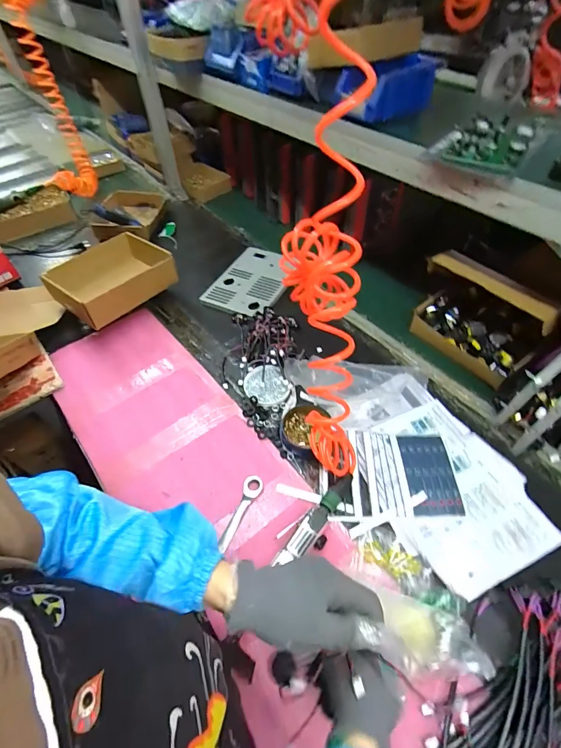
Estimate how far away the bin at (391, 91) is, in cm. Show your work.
Edge pixels: (333, 99), (435, 78)
Actual size ~ 18.3 cm
Size in pixels = sqrt((435 - 333)**2 + (99 - 78)**2) = 104 px
Focal length ~ 360 px
Depth = focal length * actual size / size in pixels = 360 * 18.3 / 104 = 63.3 cm
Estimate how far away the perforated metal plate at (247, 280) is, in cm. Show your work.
Edge pixels: (281, 255), (225, 311)
Actual size ~ 21.7 cm
Size in pixels = sqrt((281 - 225)**2 + (311 - 255)**2) = 79 px
Depth = focal length * actual size / size in pixels = 360 * 21.7 / 79 = 98.9 cm
